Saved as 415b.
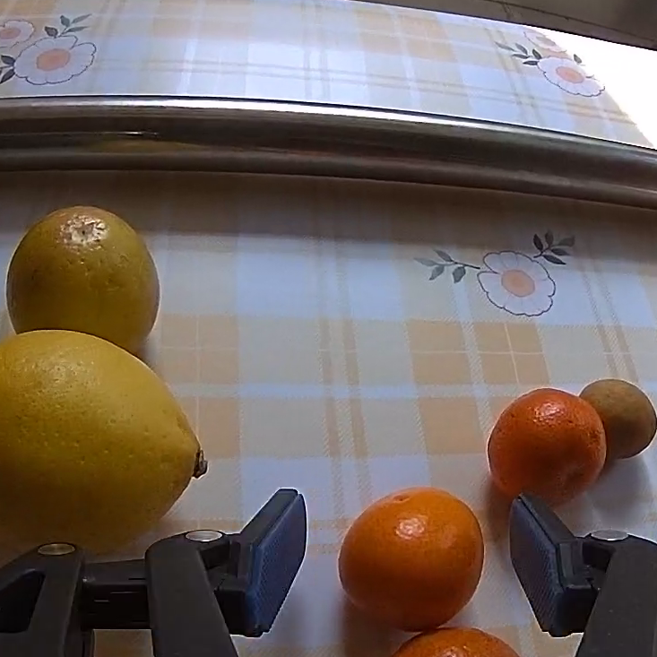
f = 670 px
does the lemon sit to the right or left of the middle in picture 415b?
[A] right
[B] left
[B]
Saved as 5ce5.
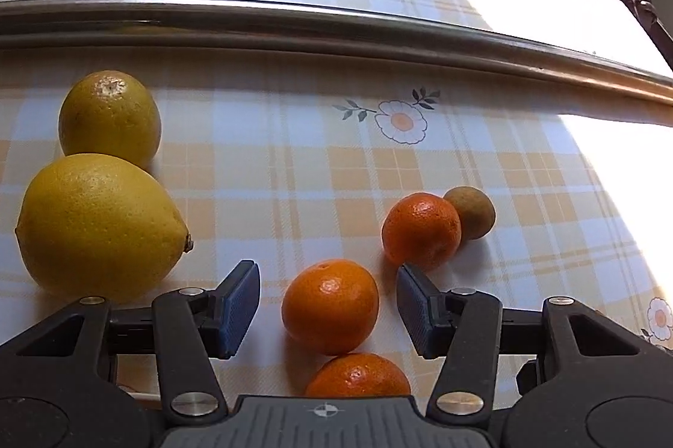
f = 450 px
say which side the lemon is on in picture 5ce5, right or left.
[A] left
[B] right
[A]
